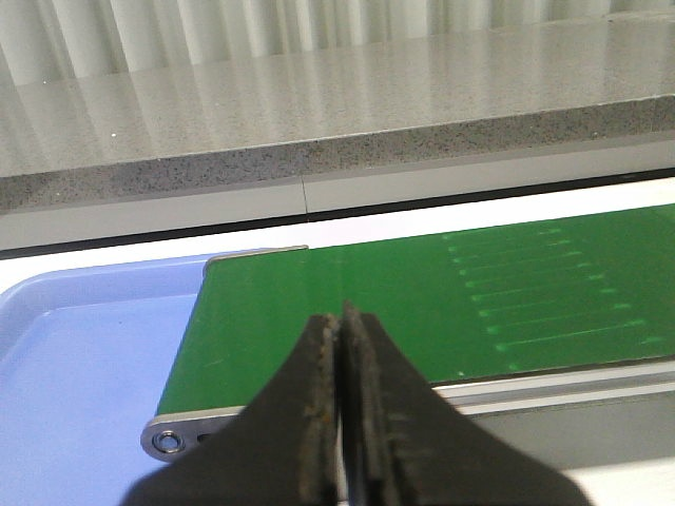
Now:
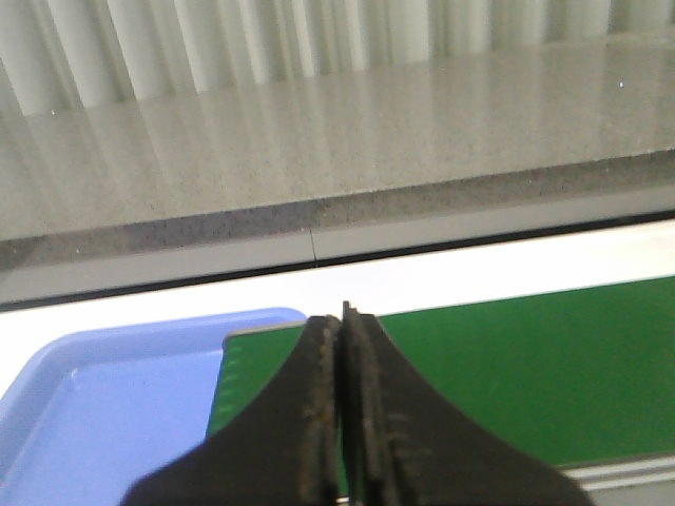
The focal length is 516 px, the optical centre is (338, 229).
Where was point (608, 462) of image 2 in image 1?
[620, 362]
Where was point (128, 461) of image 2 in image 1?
[98, 391]
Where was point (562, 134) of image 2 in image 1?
[565, 86]
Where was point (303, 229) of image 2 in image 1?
[294, 176]
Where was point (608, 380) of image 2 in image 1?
[618, 290]
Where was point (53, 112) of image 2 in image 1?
[44, 81]
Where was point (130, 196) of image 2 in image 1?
[114, 143]
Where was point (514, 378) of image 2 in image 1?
[515, 291]
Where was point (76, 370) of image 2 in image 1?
[48, 311]
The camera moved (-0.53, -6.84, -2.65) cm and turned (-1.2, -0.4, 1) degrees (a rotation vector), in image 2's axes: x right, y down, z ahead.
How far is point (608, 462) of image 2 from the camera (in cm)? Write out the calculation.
Same point in image 1: (620, 362)
Lens distortion: small
Without the rotation = (620, 362) rotated by (1.2, 0.4, -1) degrees = (625, 346)
Shift in y = 346 - 462 = -116 px
Pixels from centre = 346 - 229 = 117 px
Depth = (focal length * move down - pixels from centre * move ahead) / shift = (516 * (-6.84) - 117 * (-2.65)) / (-116) = (-3529.44 - (-310.05)) / (-116) = -3219.39 / (-116) = 27.8 cm
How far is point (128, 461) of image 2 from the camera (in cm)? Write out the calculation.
Same point in image 1: (98, 391)
Lens distortion: small
Without the rotation = (98, 391) rotated by (1.2, 0.4, -1) degrees = (107, 383)
Shift in y = 383 - 461 = -78 px
Pixels from centre = 383 - 229 = 154 px
Depth = (focal length * move down - pixels from centre * move ahead) / shift = (516 * (-6.84) - 154 * (-2.65)) / (-78) = (-3529.44 - (-408.1)) / (-78) = -3121.34 / (-78) = 40.0 cm
